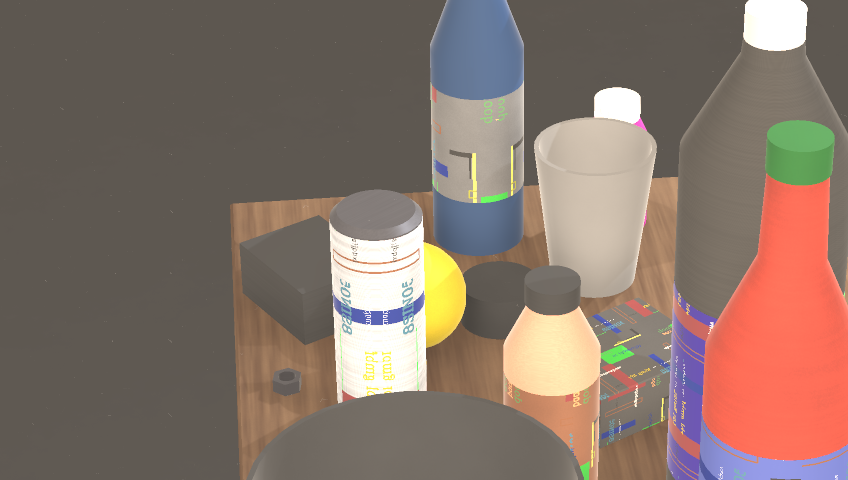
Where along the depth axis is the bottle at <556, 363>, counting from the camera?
~1.27 meters
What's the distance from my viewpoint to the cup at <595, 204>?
~1.47 meters
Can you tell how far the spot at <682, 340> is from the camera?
~1.24 meters
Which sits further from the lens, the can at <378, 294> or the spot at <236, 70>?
The spot at <236, 70>
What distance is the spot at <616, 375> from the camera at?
~1.38 meters
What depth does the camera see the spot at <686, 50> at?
~3.68 meters
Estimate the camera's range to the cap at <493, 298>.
~1.47 meters
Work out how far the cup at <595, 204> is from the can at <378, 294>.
~0.19 meters
